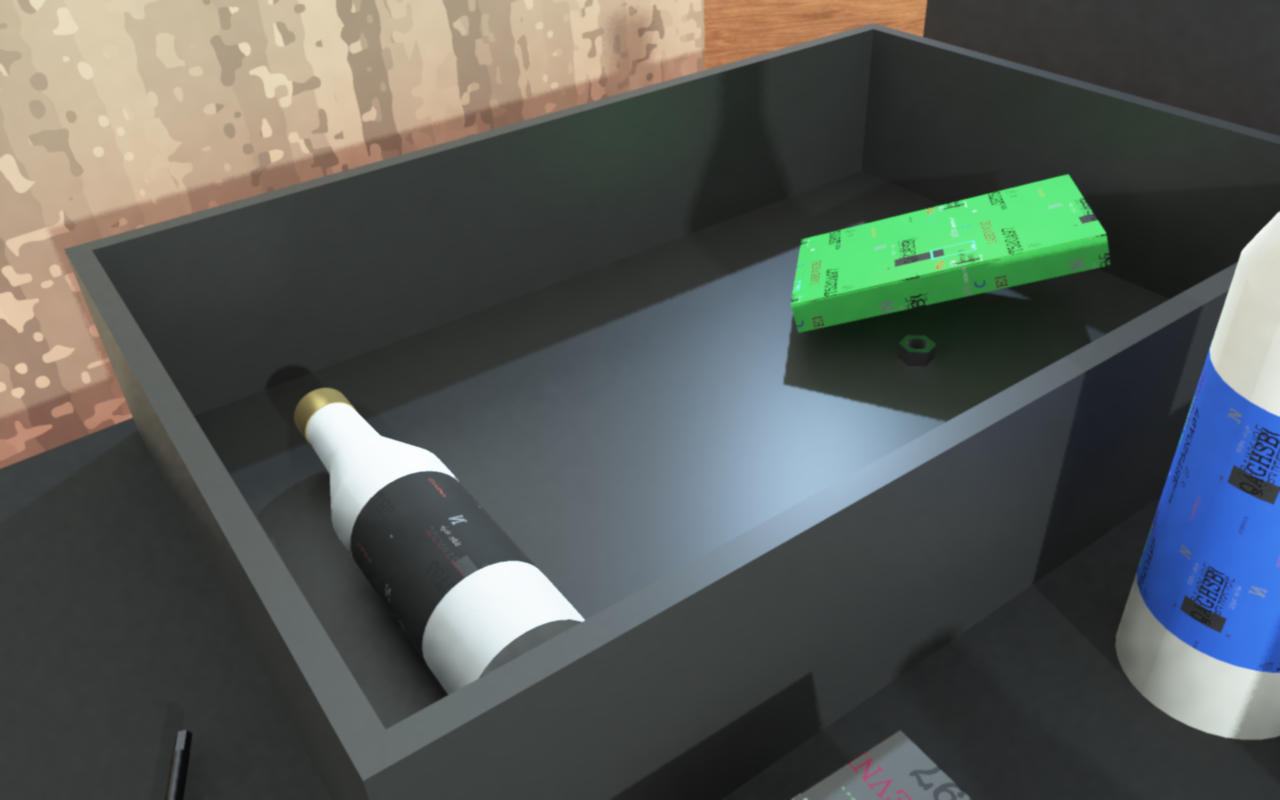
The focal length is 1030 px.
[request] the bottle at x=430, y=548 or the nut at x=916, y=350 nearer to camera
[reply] The bottle
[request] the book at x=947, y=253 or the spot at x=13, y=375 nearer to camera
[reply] The book at x=947, y=253
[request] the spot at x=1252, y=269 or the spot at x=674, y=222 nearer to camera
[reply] The spot at x=1252, y=269
